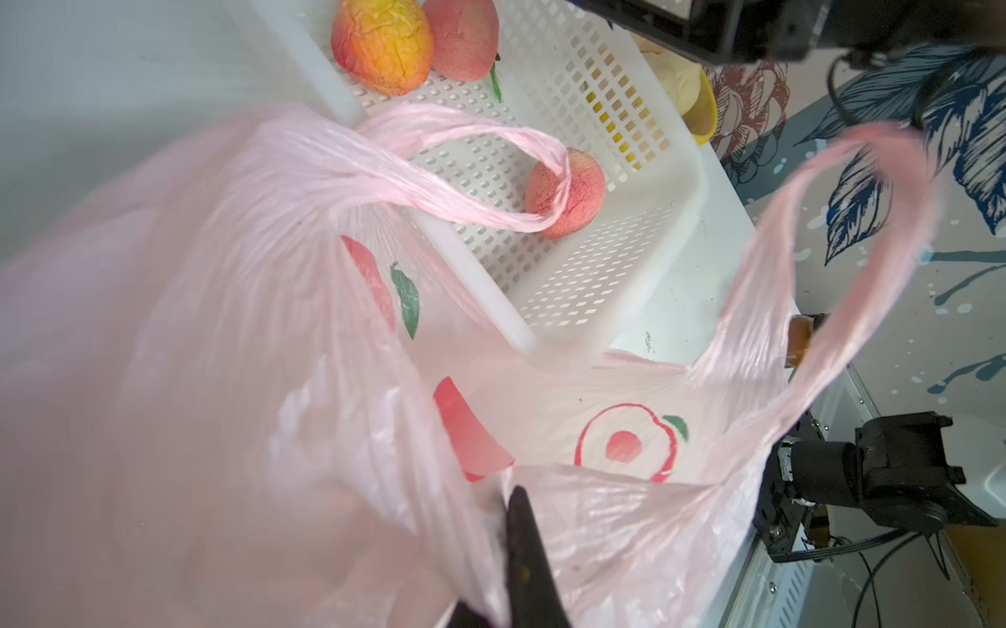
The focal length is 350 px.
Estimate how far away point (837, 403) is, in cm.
54.1
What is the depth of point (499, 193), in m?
0.316
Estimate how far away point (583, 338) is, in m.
0.191
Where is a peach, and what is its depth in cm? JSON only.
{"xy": [382, 37], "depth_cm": 23.1}
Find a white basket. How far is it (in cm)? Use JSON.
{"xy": [560, 293], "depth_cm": 26.7}
